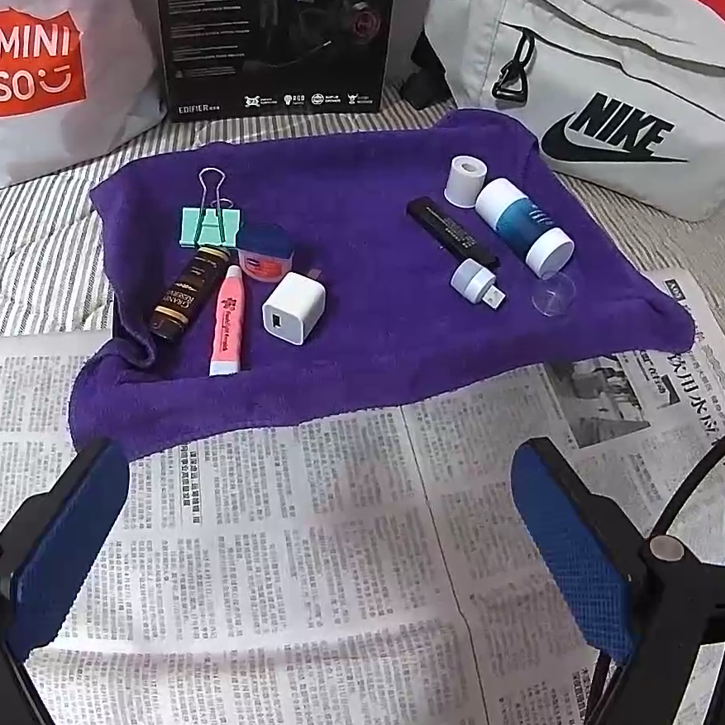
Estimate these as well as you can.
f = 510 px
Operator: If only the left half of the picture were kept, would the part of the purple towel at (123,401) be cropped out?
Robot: no
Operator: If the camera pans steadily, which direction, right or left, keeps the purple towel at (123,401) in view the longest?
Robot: left
